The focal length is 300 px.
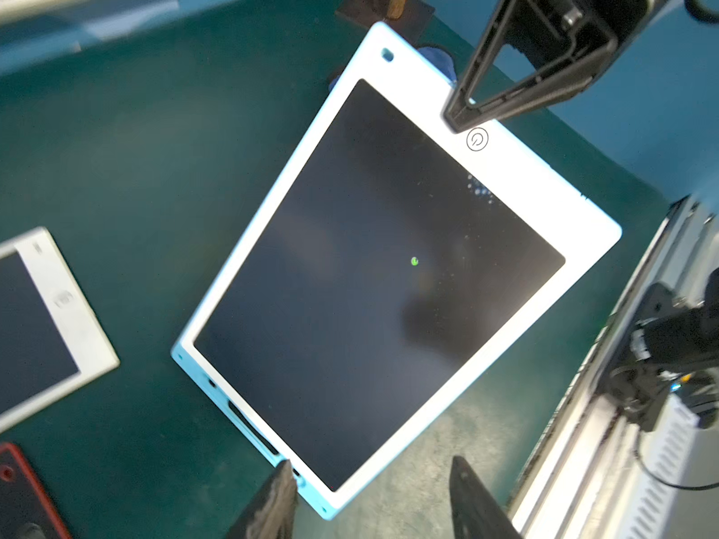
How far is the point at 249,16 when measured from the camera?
1.567 feet

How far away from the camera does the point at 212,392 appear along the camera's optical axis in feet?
0.854

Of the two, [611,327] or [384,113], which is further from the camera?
[611,327]

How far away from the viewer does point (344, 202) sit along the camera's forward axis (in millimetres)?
202

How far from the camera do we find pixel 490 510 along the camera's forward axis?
0.066m

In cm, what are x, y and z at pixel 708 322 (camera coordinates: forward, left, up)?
(26.7, -32.8, -4.6)

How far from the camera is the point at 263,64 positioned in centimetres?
44.4

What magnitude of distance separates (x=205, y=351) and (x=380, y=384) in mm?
150

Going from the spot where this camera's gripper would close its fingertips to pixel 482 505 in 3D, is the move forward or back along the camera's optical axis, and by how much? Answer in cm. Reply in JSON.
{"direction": "back", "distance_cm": 2.5}

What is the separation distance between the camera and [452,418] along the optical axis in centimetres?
29.3

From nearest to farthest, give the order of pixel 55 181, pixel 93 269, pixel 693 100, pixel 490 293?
pixel 490 293, pixel 93 269, pixel 55 181, pixel 693 100

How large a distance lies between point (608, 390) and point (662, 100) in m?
0.413

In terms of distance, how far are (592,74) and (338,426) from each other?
0.256 meters

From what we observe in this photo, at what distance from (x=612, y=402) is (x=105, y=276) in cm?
54.7

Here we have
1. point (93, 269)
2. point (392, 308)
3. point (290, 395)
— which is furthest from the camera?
point (93, 269)

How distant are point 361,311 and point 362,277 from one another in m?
0.023

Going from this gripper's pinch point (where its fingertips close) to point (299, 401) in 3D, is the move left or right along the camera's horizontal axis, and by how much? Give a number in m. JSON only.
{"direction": "left", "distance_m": 0.051}

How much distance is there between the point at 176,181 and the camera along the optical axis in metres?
0.350

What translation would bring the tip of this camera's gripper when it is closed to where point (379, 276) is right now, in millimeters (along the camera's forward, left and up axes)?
(111, -10, 50)

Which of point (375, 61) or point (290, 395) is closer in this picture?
point (375, 61)

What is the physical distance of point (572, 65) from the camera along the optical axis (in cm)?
14.9

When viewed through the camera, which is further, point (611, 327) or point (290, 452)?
point (611, 327)

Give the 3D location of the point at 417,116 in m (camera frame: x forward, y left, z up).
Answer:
(0.183, -0.035, 0.085)

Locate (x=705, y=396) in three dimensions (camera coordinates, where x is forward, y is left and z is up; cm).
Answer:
(32.2, -39.8, -13.6)

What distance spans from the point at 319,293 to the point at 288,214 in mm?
57

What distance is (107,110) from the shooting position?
1.226ft

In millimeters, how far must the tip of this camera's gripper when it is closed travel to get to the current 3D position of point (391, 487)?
215
